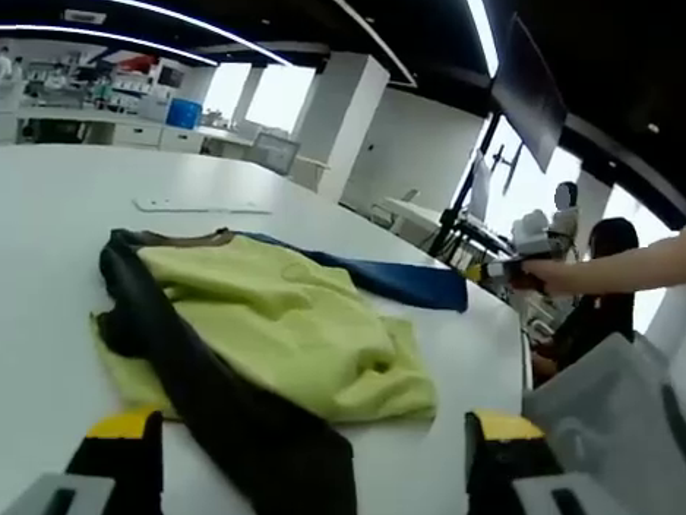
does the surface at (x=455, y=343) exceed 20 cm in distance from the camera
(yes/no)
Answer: Yes
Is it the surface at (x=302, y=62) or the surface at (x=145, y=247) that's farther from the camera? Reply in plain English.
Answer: It's the surface at (x=302, y=62).
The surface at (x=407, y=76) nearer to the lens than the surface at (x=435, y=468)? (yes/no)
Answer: No
